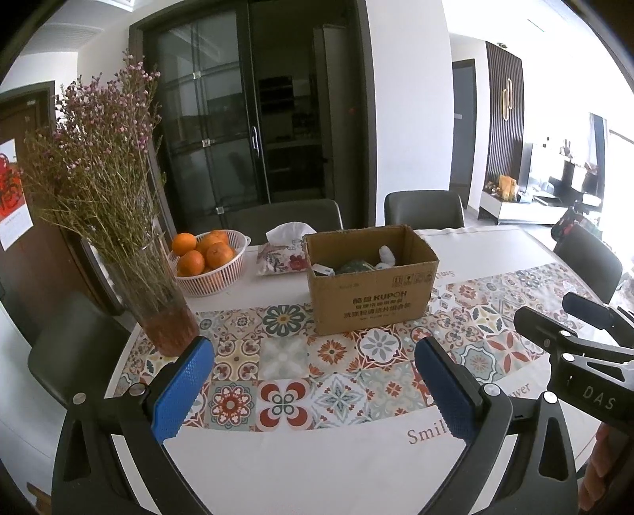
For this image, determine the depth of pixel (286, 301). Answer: 22.4 in
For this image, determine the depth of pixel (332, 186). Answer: 69.6 in
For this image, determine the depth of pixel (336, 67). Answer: 48.6 in
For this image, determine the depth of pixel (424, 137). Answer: 52.9 in
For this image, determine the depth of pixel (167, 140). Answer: 51.1 in
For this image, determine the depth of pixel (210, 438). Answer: 11.9 in
